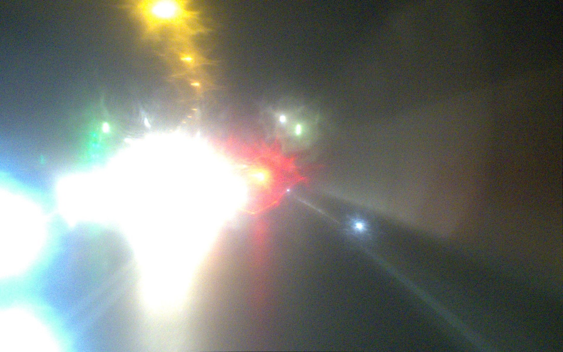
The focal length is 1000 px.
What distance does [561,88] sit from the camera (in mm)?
11754

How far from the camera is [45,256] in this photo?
12.9 m

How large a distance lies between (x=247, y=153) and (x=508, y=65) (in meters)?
15.4

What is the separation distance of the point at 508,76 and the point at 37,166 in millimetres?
6770

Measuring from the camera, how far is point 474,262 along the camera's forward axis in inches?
567

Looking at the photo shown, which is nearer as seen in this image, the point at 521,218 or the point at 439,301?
the point at 439,301

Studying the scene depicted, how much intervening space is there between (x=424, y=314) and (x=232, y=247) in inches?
723

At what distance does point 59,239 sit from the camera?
42.4ft

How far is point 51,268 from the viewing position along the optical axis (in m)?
12.8

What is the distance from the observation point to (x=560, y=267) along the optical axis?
1147cm

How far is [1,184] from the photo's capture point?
12.6 meters

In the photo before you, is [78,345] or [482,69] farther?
[482,69]

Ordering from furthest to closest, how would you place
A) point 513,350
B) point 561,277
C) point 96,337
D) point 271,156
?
1. point 271,156
2. point 561,277
3. point 96,337
4. point 513,350

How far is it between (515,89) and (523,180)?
5.01 ft

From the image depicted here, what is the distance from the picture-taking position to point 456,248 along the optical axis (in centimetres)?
1654

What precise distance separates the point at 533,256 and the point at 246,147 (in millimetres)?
16990

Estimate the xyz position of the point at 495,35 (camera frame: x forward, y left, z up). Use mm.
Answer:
(14941, -3207, 2016)

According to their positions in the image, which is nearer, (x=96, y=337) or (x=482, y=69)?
(x=96, y=337)

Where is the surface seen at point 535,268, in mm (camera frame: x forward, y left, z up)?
(12170, -3097, -1157)

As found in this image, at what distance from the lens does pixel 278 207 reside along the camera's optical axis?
28969mm

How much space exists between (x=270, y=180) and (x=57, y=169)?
16.4m

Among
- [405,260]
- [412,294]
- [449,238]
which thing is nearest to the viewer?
[412,294]

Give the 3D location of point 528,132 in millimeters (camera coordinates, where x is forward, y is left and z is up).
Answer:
(13316, -3295, 526)
